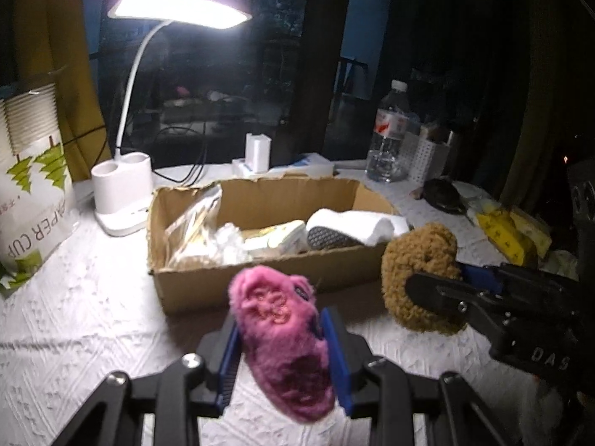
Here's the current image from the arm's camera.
As far as I can tell, the pink plush toy located at (273, 308) is 105 mm from the camera.
The span of the pink plush toy located at (273, 308) from edge to edge is 33 mm.
Measured from the camera, the brown plush located at (429, 248) is 140 mm away.
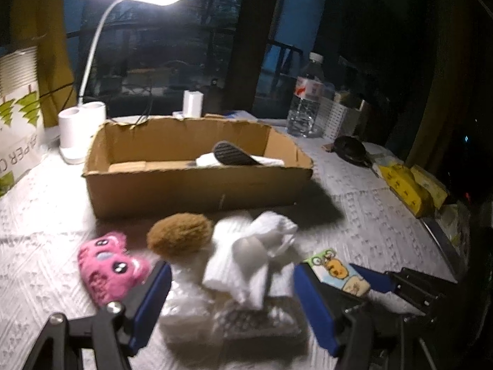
As far as I can tell, the white cloth located at (239, 267) is 149 mm from the camera.
The span of the brown plush located at (178, 235) from edge to edge is 32 mm.
Measured from the camera, the pink plush toy located at (108, 271) is 133 mm away.
